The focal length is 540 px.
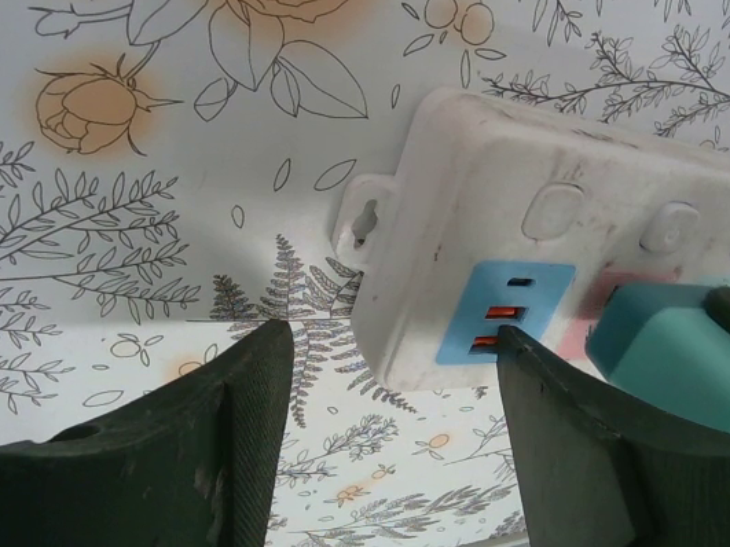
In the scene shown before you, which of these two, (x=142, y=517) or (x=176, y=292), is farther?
(x=176, y=292)

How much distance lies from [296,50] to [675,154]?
0.335 feet

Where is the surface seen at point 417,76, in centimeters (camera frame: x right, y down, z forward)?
(1.3, -4.8, 13.0)

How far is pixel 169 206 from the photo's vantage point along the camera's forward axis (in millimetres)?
129

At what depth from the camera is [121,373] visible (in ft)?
0.50

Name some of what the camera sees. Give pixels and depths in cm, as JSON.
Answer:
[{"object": "plug", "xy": [696, 360], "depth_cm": 11.9}]

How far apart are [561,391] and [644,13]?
11.0 centimetres

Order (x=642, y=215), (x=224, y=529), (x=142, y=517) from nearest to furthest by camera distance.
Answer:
1. (x=142, y=517)
2. (x=224, y=529)
3. (x=642, y=215)

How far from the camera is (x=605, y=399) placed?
0.09m

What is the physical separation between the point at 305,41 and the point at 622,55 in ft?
0.29

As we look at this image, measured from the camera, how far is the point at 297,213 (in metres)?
0.14

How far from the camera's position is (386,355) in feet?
0.46

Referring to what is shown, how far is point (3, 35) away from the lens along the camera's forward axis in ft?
0.33

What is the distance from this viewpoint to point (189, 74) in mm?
114

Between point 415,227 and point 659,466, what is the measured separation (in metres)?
0.08

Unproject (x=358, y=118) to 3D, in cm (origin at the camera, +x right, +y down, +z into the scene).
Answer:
(-0.2, -3.8, 13.1)

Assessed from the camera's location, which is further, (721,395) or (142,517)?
(721,395)

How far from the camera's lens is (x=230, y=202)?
0.13 m
